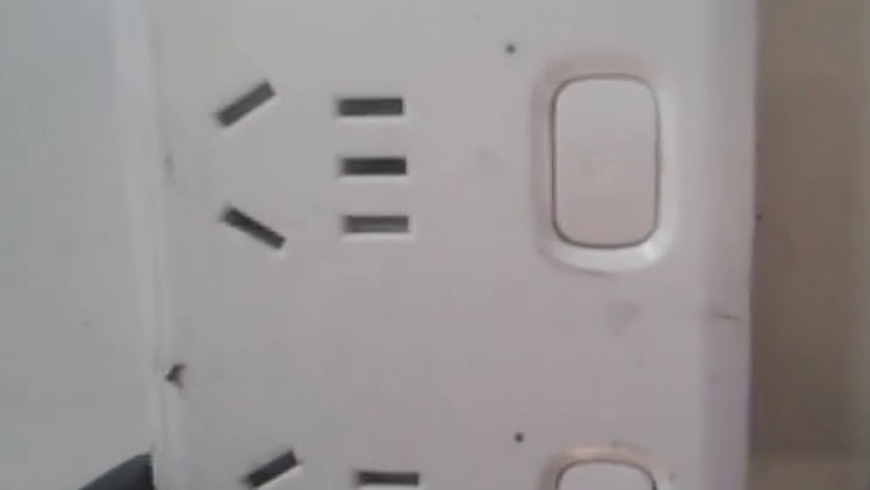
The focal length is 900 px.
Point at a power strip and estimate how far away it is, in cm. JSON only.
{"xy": [436, 339], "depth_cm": 9.5}
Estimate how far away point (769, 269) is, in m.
0.13
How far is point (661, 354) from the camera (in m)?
0.09
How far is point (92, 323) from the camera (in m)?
0.15
